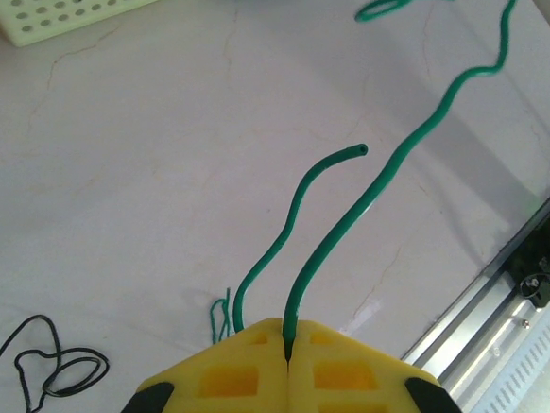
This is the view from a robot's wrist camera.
Question: The surface at [204, 382] is how far from the surface at [545, 266] in m? Just the number.
Answer: 0.518

Question: Is the surface at [545, 266] more distant from the camera than 0.9 meters?
Answer: No.

Question: In three-dimensional space, how far apart are the surface at [514, 395] and the surface at [71, 160] in m? Just the number.
Answer: 0.508

Question: Compute the norm of the vector from the surface at [185, 12] to the surface at [538, 387]. (in m) Just the number.
Answer: 0.570

